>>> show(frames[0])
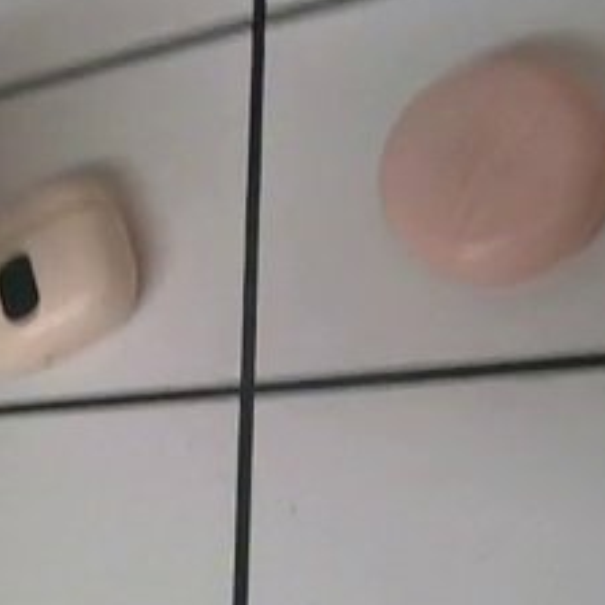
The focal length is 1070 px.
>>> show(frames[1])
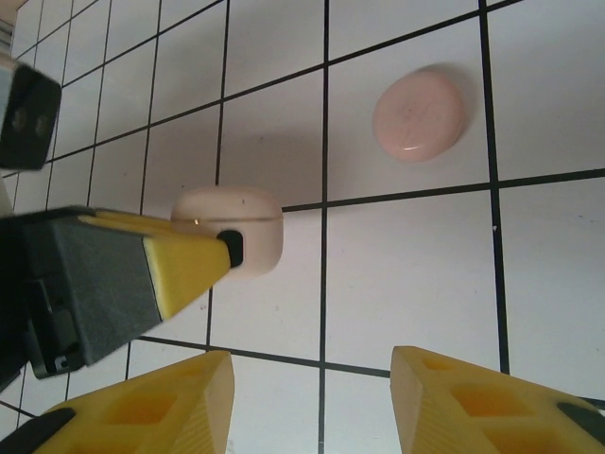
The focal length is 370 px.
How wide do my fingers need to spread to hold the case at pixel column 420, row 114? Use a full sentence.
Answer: The real-world width of the case at pixel column 420, row 114 is close to 0.048 m.
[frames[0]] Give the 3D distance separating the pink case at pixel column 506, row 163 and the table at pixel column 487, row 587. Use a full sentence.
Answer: A straight line from the pink case at pixel column 506, row 163 to the table at pixel column 487, row 587 would be 0.087 m long.
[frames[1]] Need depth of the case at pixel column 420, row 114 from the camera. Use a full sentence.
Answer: The case at pixel column 420, row 114 lies at roughly 0.195 m from the camera.
